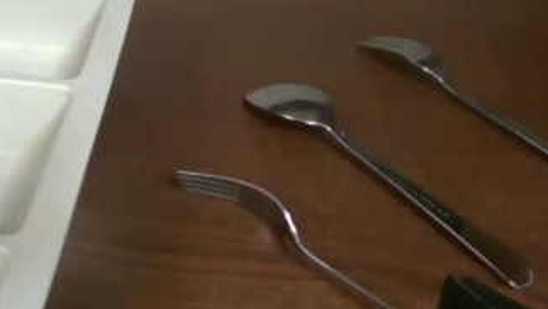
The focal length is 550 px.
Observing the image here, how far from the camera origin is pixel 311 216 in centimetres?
31.2

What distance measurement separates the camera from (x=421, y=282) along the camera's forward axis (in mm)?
295

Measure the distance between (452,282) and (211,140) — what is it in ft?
0.821

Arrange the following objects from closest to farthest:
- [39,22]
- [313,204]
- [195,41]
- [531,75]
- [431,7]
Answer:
[313,204] < [39,22] < [195,41] < [531,75] < [431,7]

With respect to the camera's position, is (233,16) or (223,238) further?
(233,16)

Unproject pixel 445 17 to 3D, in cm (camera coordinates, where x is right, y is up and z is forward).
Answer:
(14.2, 11.7, 49.0)

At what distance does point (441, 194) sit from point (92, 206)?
19.8 cm

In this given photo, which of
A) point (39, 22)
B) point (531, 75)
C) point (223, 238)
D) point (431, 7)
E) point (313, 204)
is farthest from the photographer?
point (431, 7)

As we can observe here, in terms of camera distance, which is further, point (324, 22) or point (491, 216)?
point (324, 22)

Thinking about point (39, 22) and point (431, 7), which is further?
point (431, 7)

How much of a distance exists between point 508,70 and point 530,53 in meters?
0.036

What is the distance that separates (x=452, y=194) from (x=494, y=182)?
0.102 feet

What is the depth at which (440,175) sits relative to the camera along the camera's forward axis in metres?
0.352

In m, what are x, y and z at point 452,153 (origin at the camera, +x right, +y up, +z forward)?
(0.107, 0.002, 0.367)

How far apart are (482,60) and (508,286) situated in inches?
8.11

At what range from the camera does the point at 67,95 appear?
10.99 inches

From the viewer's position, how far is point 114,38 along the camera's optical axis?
31.6cm

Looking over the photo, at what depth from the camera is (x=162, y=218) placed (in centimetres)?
29.3

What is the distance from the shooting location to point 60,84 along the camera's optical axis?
0.280 metres

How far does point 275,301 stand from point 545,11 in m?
0.397

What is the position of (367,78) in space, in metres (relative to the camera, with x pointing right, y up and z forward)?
(0.065, 0.055, 0.410)

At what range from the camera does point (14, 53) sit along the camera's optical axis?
1.182 ft

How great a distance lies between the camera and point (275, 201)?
0.312 m
